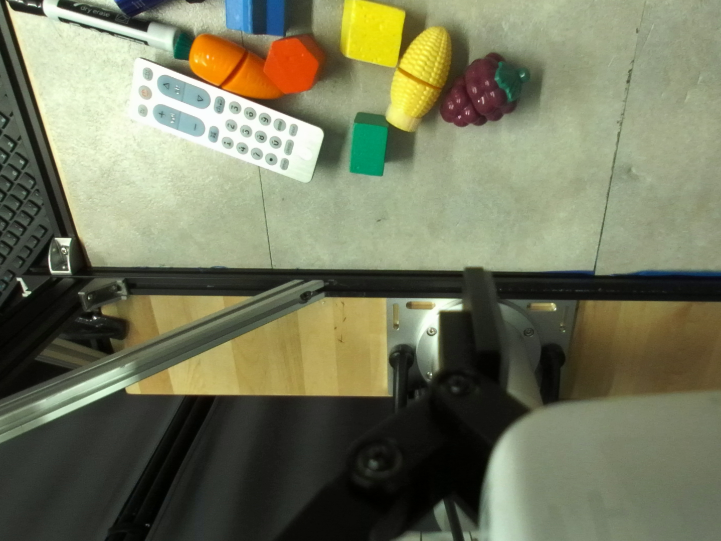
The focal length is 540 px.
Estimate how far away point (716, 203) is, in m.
0.48
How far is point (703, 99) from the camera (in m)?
0.43
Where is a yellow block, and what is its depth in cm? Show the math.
Position in the image: (372, 22)
Endpoints: (342, 28), (401, 36)
Size in pixels = sqrt((401 - 342)^2 + (36 - 28)^2) = 60 px
True size: about 4.3 cm
Depth = focal length * true size / size in pixels = 540 * 4.3 / 60 = 38.7 cm
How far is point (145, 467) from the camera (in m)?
0.99
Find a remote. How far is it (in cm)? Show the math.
Position in the image: (178, 105)
Endpoints: (132, 87), (317, 157)
Size in pixels = sqrt((317 - 132)^2 + (157 - 87)^2) = 198 px
True size: about 14.9 cm
Depth = focal length * true size / size in pixels = 540 * 14.9 / 198 = 40.6 cm
